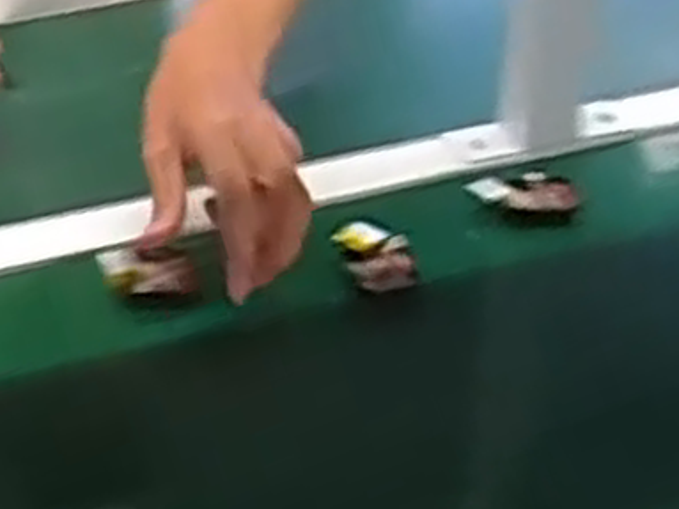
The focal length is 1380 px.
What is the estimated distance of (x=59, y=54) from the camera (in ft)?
3.464

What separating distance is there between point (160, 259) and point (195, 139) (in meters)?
0.083

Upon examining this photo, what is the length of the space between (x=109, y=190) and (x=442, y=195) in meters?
0.214

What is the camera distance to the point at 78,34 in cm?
107.2

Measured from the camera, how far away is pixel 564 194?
2.666 ft

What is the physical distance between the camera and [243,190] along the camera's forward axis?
0.719m

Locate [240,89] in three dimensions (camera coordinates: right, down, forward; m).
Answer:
(-0.053, -0.088, 0.747)

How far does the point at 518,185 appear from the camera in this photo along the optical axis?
2.706 feet

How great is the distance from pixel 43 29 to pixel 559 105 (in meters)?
0.452

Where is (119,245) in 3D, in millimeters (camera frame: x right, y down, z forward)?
(-117, -5, 736)

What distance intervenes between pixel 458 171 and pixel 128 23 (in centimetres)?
34.8

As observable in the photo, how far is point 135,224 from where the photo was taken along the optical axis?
0.742 metres

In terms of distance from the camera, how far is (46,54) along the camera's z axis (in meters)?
1.060

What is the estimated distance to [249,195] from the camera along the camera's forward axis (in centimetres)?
72.0

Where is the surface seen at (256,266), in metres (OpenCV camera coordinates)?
(-0.044, 0.007, 0.727)

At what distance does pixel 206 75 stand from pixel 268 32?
2.57 inches

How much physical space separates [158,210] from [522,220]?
21.8 centimetres

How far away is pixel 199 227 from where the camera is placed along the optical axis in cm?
75.8
